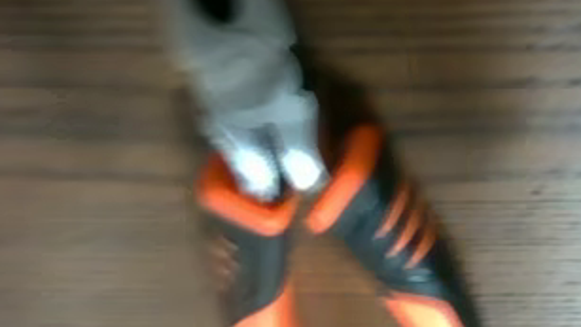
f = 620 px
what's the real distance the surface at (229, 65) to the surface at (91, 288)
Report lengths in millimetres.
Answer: About 81 millimetres
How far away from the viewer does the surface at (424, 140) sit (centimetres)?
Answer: About 11.4 centimetres
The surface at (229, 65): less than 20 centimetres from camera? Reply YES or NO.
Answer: YES
